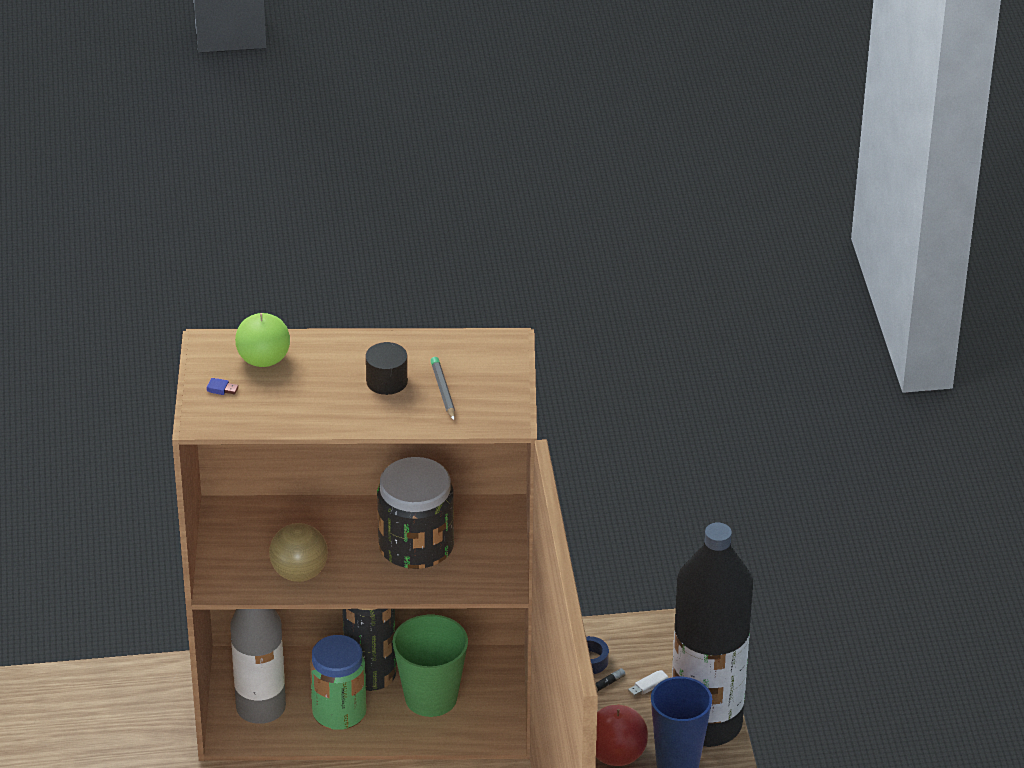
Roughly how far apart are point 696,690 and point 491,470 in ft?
1.156

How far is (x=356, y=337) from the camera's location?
3.687m

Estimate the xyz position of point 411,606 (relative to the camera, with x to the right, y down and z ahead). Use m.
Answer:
(-0.114, 0.253, 3.724)

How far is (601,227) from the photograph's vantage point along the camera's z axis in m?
5.681

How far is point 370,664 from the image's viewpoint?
392.7 centimetres

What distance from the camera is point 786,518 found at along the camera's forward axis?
5.123 m

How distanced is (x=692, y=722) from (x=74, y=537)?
1.574 m

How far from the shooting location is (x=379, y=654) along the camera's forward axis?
3.920 metres

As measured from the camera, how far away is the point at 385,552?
376.3 cm

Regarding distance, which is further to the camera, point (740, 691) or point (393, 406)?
point (740, 691)

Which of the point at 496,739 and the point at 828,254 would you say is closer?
the point at 496,739

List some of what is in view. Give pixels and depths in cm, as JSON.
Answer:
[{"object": "ball", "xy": [298, 552], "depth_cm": 370.3}, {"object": "jar", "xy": [415, 513], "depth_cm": 370.6}]

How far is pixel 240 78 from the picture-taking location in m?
6.011

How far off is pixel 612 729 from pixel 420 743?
23.5cm

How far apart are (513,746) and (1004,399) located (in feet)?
5.581

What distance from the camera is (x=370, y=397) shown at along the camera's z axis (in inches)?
142.09

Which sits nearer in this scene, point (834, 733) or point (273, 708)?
point (273, 708)

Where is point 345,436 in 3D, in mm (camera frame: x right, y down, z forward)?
(-181, 57, 3560)
